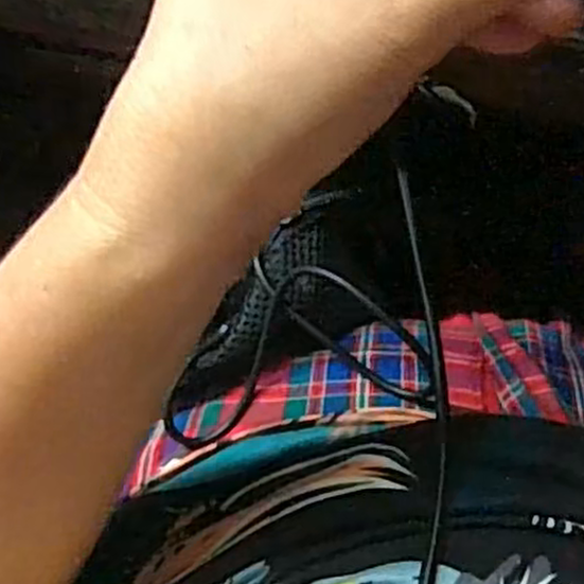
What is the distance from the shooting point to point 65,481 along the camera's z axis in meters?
0.224

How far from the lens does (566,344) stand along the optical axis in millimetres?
342

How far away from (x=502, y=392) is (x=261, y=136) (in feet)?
0.633

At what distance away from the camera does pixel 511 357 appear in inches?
12.57

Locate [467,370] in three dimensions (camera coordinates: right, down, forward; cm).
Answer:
(7.6, 3.3, 32.2)

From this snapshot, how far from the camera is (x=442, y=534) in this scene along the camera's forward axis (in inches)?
9.86

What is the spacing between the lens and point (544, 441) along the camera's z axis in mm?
276

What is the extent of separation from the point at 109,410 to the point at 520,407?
0.545ft

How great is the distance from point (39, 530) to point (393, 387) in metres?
0.141

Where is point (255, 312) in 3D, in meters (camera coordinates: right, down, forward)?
(-0.013, 0.008, 0.327)

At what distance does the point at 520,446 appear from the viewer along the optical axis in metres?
0.273

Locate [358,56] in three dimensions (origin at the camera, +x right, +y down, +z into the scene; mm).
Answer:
(14, -46, 152)

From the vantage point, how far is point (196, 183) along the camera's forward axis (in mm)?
161

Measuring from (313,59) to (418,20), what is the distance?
2.2cm

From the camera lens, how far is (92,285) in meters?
0.173

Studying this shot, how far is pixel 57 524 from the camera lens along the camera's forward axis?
0.777ft
